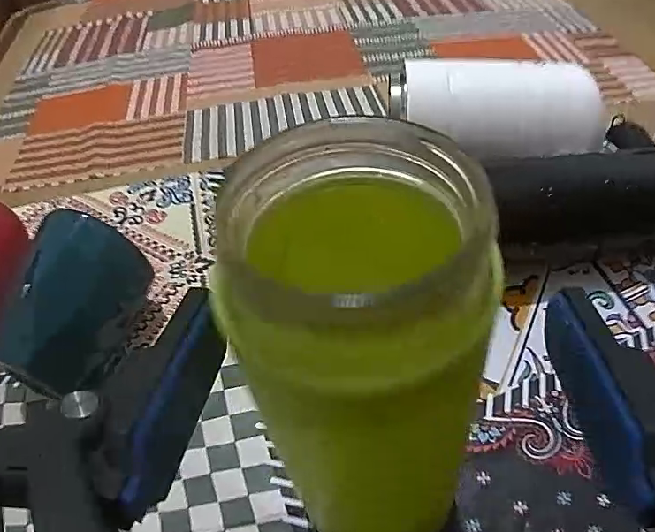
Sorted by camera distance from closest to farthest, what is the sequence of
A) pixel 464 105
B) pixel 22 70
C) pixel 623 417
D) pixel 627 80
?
pixel 623 417, pixel 464 105, pixel 627 80, pixel 22 70

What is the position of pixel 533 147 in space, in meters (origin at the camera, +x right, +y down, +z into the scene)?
(0.119, -0.067, 0.293)

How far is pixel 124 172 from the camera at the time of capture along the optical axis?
2.197 feet

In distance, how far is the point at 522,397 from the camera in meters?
0.249

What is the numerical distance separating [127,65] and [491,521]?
89.4cm

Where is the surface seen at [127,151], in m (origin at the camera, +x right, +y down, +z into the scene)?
(-0.276, -0.146, 0.698)

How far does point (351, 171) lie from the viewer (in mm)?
116

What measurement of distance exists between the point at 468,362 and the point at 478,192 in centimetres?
3.2

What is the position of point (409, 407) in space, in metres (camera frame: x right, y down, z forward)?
(0.015, 0.027, 0.099)

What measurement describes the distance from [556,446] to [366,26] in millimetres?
848

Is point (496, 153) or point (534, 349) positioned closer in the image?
point (534, 349)

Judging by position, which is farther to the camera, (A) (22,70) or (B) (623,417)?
(A) (22,70)

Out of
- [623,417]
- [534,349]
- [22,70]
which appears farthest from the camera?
[22,70]

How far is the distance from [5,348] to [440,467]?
0.670ft

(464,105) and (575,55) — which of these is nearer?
(464,105)

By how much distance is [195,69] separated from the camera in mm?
835

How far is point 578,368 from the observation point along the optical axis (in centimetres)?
9.8

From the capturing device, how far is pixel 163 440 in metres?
0.088

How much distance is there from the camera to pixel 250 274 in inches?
3.49

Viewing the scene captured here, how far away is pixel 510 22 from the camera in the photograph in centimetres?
90.2

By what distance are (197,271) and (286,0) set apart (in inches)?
33.84

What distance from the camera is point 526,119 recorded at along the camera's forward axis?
0.290 meters

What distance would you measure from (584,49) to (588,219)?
73.6 centimetres
